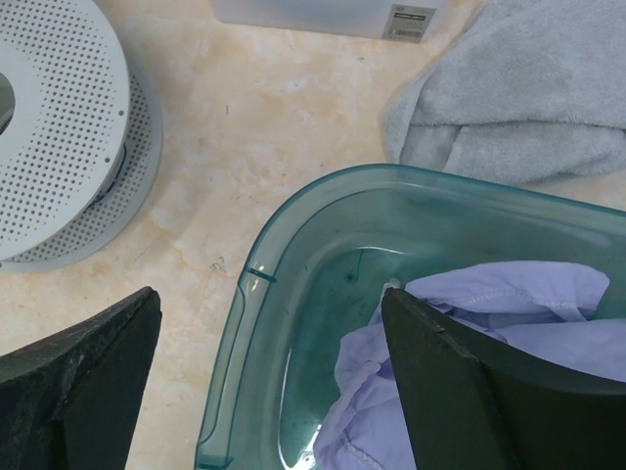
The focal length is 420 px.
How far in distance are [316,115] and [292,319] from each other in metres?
0.153

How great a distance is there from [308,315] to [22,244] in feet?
0.610

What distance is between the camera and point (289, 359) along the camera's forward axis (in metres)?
0.296

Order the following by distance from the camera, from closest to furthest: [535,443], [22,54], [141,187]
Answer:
1. [535,443]
2. [22,54]
3. [141,187]

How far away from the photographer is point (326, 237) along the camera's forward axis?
29.3cm

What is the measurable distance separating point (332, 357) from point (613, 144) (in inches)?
9.06

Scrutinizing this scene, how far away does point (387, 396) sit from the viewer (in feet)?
0.757

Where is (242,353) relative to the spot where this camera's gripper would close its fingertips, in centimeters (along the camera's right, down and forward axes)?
(-2.3, 4.1, 7.1)

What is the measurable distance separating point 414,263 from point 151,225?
0.637 ft

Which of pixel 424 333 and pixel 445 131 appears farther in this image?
pixel 445 131

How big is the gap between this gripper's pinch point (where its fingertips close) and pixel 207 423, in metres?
0.111

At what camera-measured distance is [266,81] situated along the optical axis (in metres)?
0.325

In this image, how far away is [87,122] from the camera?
0.246 meters

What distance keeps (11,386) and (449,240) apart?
0.890ft

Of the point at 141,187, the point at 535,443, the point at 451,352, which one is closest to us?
the point at 535,443

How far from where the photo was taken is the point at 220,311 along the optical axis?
0.983ft

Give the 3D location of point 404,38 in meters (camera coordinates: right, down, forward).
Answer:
(0.069, -0.150, 0.329)

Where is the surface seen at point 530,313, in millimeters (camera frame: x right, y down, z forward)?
(136, 49, 273)

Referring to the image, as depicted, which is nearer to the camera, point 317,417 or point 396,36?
point 317,417

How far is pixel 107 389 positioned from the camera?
98 millimetres

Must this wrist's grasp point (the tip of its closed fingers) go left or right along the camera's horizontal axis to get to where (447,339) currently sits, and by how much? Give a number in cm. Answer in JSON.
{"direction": "right", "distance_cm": 4.5}

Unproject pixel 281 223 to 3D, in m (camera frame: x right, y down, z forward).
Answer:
(-0.017, -0.006, 0.225)

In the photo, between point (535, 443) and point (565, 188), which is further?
point (565, 188)

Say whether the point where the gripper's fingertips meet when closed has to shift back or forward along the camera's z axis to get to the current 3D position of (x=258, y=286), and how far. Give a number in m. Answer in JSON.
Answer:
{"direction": "forward", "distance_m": 0.074}

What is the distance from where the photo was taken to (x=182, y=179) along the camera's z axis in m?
0.311

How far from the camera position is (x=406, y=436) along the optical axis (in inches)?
9.11

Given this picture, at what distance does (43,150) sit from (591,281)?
0.339 meters
